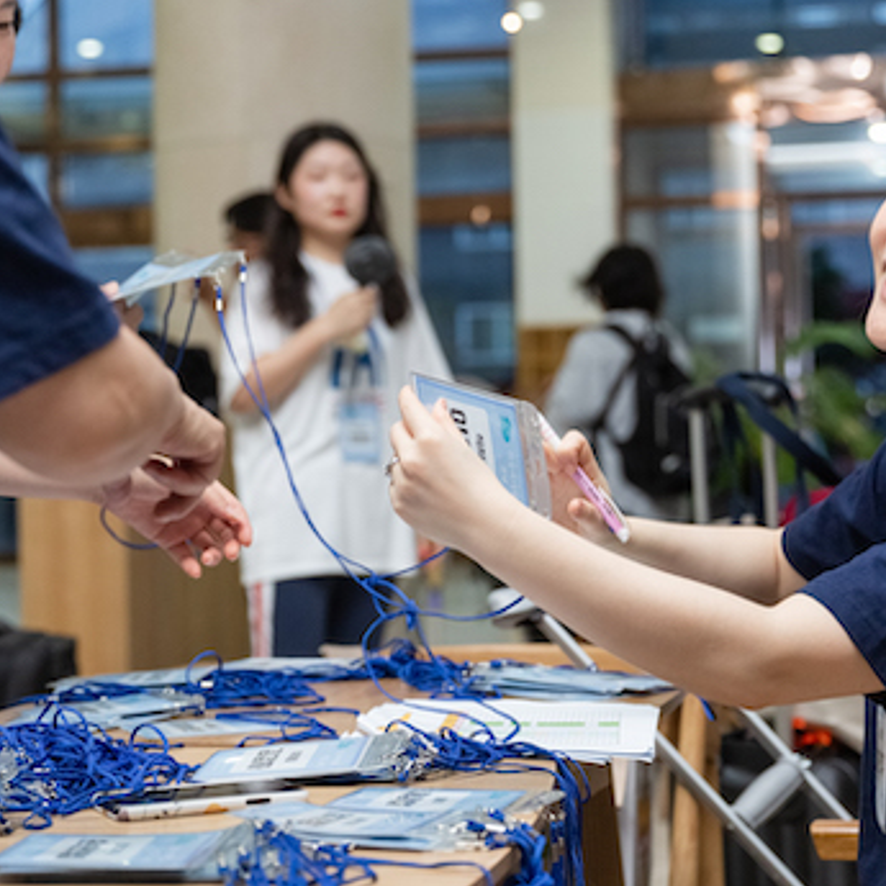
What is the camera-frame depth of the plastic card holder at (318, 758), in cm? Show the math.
Edges: (197, 769), (414, 751)
Physical size across the view ≈ 17.8 cm
Size in pixels = √((414 - 197)² + (769 - 751)²) = 218 px
Focal length ≈ 1630 px
Distance from the camera = focal length × physical size / size in pixels = 1630 × 17.8 / 218 = 133.1 cm
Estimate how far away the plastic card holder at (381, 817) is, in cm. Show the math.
Edges: (241, 813), (528, 821)
Physical size across the view ≈ 20.4 cm
Size in pixels = √((528 - 241)² + (821 - 813)²) = 287 px
Distance from the camera = focal length × physical size / size in pixels = 1630 × 20.4 / 287 = 115.9 cm
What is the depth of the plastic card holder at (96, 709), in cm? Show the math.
Edges: (6, 724), (202, 700)
Physical size across the view ≈ 20.5 cm
Size in pixels = √((202 - 6)² + (724 - 700)²) = 197 px
Distance from the camera = focal length × physical size / size in pixels = 1630 × 20.5 / 197 = 169.6 cm
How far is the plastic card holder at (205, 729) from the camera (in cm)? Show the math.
Edges: (135, 732), (279, 724)
Physical size across the view ≈ 14.1 cm
Size in pixels = √((279 - 135)² + (732 - 724)²) = 144 px
Distance from the camera = focal length × physical size / size in pixels = 1630 × 14.1 / 144 = 159.6 cm
